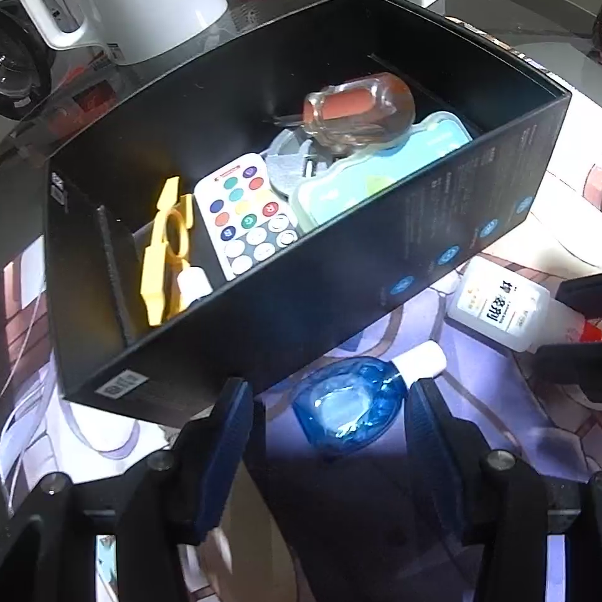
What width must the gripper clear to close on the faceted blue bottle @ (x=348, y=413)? Approximately 2.5 cm
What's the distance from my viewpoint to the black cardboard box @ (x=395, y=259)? Approximately 11.5 cm
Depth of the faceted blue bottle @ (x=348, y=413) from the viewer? Approximately 11.4 cm
